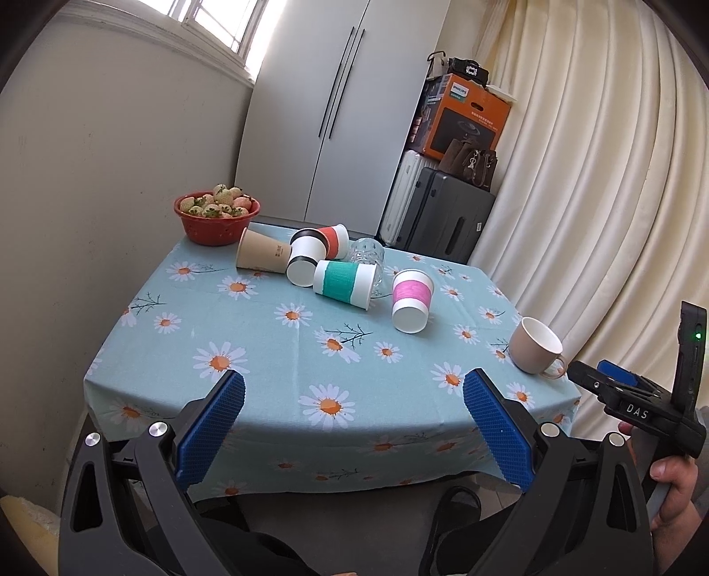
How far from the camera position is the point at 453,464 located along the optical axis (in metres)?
0.41

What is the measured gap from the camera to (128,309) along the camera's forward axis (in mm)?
287

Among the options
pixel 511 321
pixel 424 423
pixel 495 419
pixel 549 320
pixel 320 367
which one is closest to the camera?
pixel 495 419

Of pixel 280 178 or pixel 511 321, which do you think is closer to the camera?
pixel 511 321

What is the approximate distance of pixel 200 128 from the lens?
0.85 meters

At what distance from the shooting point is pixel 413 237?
1482 millimetres

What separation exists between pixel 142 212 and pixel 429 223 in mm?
1270

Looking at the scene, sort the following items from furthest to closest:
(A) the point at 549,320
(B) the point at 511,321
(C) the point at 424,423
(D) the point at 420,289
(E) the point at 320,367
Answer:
(A) the point at 549,320 → (B) the point at 511,321 → (D) the point at 420,289 → (E) the point at 320,367 → (C) the point at 424,423

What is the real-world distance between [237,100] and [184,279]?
4.385 ft

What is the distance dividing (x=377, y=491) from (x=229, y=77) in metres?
1.68

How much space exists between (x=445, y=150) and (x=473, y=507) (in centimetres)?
161.8

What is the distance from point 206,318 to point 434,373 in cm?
32.7

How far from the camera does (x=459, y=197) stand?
4.173 feet

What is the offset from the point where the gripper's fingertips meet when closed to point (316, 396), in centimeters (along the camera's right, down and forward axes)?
(-4.4, 7.6, 15.9)

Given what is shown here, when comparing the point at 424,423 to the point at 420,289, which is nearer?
the point at 424,423

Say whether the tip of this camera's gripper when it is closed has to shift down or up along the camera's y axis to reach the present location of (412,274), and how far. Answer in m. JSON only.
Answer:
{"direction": "up", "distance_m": 0.073}

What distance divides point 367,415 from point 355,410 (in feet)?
0.05

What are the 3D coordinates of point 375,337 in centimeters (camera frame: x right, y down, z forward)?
(2.9, 6.0, 40.3)

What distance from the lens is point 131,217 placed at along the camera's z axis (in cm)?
57.2

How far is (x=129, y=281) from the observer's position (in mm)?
634

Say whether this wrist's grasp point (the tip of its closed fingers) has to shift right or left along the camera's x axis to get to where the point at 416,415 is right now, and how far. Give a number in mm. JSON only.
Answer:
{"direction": "right", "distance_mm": 72}

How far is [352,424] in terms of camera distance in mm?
269

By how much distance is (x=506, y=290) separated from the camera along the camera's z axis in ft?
4.06

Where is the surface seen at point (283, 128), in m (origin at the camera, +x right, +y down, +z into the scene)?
(-0.440, -1.016, 1.394)

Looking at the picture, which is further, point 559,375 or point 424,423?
point 559,375

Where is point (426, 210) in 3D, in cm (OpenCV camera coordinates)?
(37.2, -45.7, 137.0)

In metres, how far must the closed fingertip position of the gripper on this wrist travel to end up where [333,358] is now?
0.22
